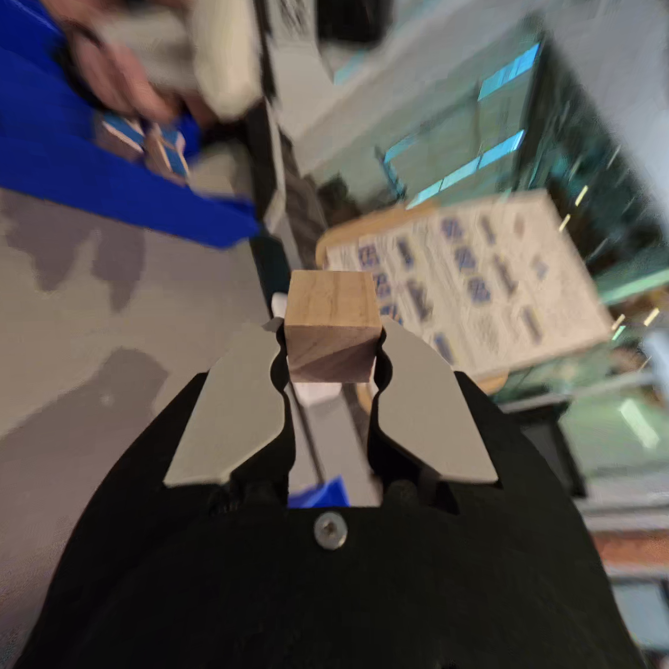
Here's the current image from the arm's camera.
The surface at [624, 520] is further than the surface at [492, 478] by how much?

My estimate is 3.083 m.

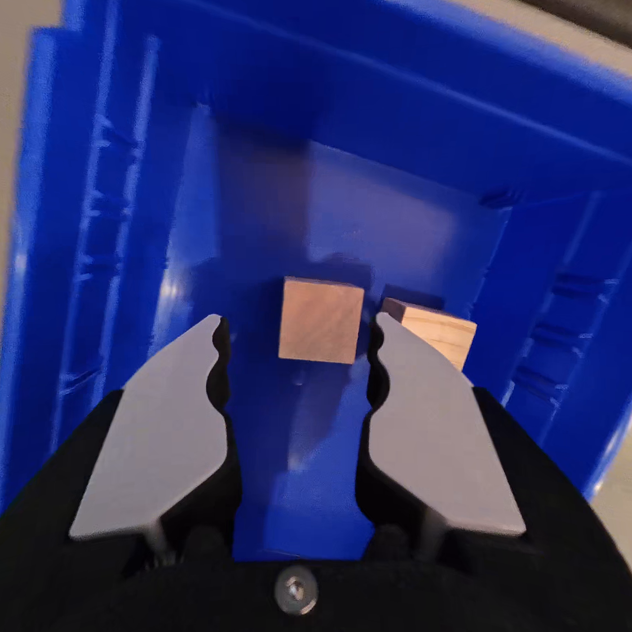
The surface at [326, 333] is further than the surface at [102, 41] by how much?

My estimate is 0.065 m.

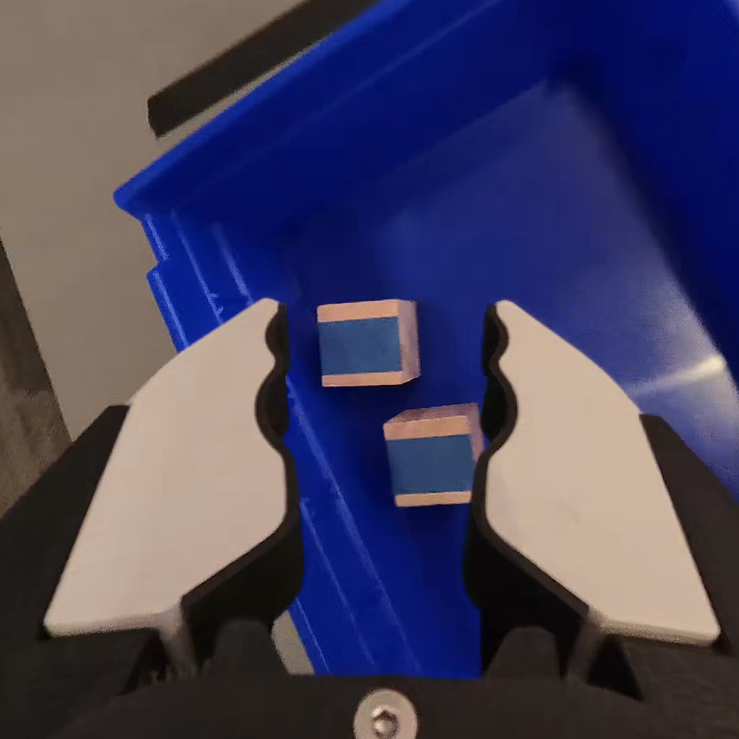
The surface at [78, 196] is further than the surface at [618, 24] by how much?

My estimate is 0.140 m.

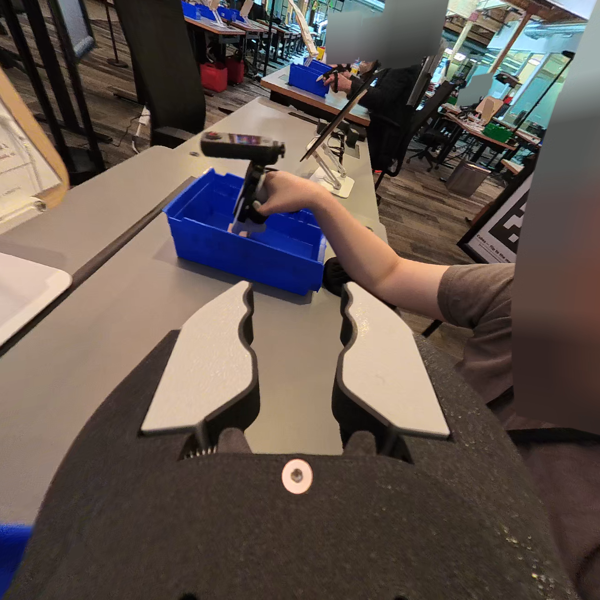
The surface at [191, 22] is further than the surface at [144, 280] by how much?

My estimate is 2.458 m.

